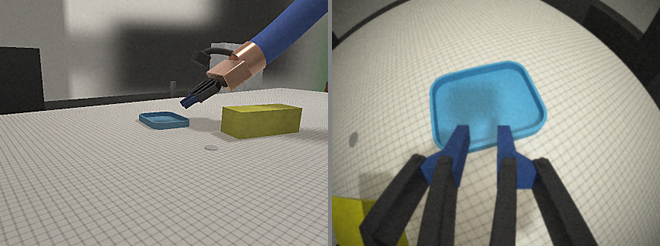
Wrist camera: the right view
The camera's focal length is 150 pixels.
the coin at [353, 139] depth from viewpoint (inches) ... 5.0
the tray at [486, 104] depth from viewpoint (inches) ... 5.7
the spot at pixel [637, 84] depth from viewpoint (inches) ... 6.6
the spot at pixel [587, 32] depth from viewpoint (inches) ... 8.7
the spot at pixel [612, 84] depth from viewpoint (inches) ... 6.5
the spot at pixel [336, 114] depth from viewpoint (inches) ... 5.8
